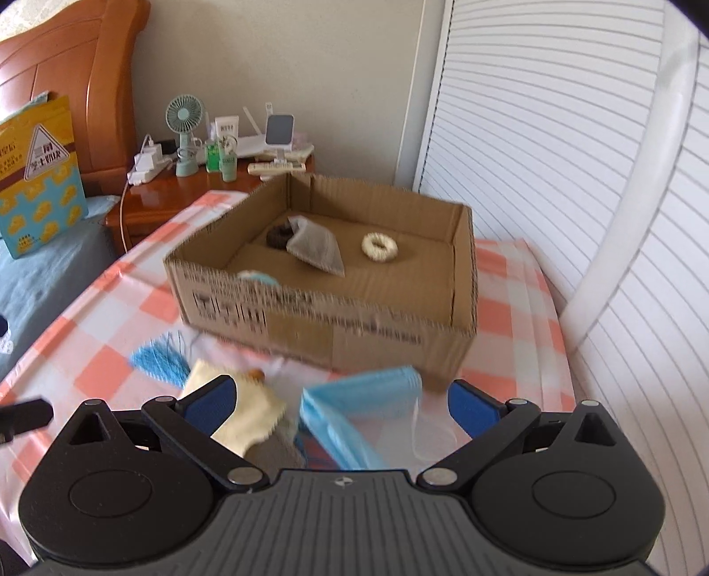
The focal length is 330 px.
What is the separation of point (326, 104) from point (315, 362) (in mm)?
839

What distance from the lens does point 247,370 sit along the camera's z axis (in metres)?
0.264

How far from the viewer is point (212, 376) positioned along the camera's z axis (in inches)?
9.01

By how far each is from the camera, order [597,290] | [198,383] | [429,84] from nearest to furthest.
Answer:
[198,383] < [597,290] < [429,84]

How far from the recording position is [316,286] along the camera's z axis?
327 millimetres

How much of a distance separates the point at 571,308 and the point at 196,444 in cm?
41.4

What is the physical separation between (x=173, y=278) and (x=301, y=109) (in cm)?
79.3

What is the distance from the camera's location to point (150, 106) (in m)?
0.727

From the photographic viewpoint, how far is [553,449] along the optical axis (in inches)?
2.51

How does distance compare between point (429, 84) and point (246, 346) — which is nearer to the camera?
point (246, 346)

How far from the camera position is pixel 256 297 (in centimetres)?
23.4

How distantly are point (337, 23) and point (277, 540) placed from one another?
1015 mm

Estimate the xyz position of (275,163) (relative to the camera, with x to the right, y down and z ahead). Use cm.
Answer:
(-16.5, -33.0, 72.2)

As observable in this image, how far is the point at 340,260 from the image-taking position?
1.137 ft

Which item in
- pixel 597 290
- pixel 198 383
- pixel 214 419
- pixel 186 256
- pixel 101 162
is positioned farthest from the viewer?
pixel 101 162

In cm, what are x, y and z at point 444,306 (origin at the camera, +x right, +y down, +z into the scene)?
(9.8, 0.3, 32.0)

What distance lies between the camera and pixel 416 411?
8.81 inches

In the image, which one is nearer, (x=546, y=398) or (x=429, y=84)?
(x=546, y=398)

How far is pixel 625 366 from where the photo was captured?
0.824 feet

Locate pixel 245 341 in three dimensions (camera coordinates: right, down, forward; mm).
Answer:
(-86, 33, 275)

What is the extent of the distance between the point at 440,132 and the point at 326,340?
2.564ft

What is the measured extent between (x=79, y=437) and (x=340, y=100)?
98.6 centimetres

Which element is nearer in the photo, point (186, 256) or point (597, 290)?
point (186, 256)
